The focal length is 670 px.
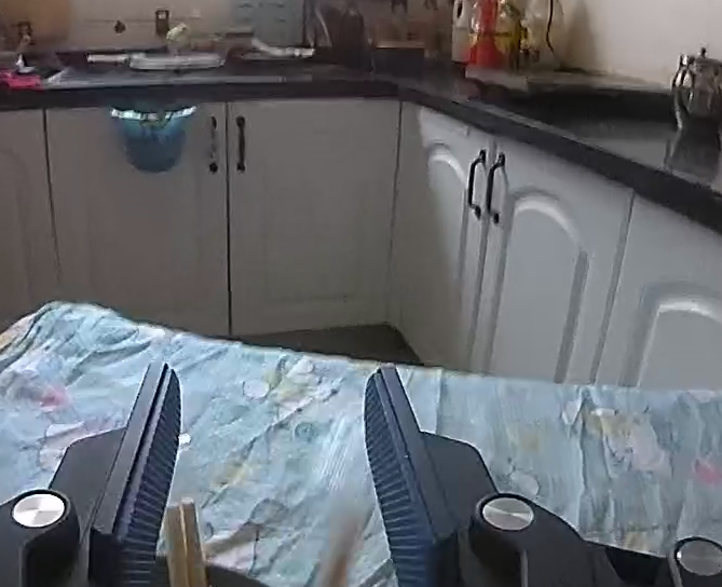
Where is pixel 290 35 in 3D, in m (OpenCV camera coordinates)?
(-0.199, -0.771, 1.873)

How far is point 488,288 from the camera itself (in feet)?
4.063

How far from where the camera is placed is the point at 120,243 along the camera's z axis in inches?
57.30

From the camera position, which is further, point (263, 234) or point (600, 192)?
point (263, 234)

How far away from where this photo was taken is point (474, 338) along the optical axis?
51.76 inches

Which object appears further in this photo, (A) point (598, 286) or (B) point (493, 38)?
(B) point (493, 38)

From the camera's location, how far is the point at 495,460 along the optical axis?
0.491 meters

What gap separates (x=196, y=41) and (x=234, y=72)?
0.985 ft

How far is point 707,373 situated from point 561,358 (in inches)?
12.80

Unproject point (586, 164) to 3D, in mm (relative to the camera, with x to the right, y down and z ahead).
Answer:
(314, -170, 868)

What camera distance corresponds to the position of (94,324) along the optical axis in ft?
2.078

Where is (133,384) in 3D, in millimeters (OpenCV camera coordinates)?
(-201, 84, 565)

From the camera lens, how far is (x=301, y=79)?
1.442m

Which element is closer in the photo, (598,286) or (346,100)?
(598,286)

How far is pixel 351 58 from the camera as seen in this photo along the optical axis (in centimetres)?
178.3

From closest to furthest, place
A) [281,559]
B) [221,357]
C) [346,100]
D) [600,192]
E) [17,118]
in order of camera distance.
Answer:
[281,559] → [221,357] → [600,192] → [17,118] → [346,100]

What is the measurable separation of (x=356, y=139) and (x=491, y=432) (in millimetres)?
1107

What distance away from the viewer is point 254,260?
157.5 cm

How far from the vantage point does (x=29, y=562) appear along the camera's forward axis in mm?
66

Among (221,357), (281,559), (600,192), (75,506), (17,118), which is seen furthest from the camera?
(17,118)

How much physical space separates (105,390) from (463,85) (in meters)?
1.045

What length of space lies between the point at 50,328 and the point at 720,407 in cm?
66.3

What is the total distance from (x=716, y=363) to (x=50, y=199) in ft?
4.356
